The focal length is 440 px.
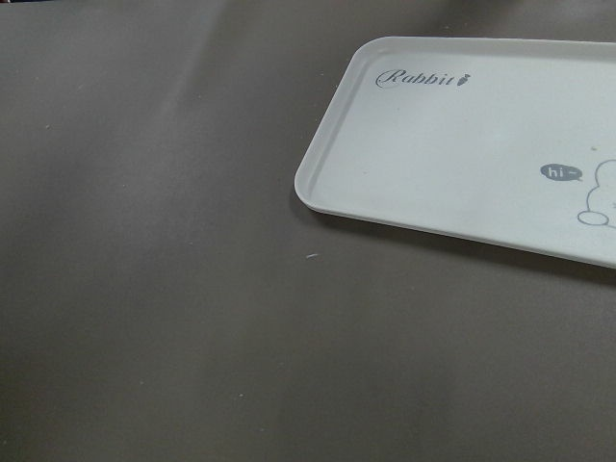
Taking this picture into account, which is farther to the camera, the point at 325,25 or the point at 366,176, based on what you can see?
the point at 325,25

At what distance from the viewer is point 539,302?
292mm

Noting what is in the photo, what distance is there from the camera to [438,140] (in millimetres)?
385

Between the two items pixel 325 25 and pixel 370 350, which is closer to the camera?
pixel 370 350

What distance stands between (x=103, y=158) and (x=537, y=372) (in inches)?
17.71

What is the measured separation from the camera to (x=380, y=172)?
38.1cm

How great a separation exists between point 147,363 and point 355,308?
0.162m

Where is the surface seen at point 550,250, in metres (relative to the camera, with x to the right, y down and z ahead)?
(0.163, 0.014, 0.300)

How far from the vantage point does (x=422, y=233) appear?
13.43 inches

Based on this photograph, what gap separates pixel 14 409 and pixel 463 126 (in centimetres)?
42.9

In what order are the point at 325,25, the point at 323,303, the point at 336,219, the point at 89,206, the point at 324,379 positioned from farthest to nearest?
the point at 325,25, the point at 89,206, the point at 336,219, the point at 323,303, the point at 324,379

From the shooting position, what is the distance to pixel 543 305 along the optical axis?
291 millimetres

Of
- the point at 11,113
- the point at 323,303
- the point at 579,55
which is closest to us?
the point at 323,303

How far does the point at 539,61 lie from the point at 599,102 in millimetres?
70

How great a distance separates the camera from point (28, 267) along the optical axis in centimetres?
41.9

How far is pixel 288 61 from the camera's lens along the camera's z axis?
19.63 inches

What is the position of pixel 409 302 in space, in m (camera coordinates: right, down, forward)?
(0.071, 0.051, 0.313)

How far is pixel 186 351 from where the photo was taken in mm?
333

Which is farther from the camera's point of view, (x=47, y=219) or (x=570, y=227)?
(x=47, y=219)

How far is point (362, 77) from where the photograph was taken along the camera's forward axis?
0.451 meters

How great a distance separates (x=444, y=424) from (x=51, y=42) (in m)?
0.728

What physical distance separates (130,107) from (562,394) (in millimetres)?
505

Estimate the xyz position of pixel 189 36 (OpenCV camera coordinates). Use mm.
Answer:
(-156, -252, 579)
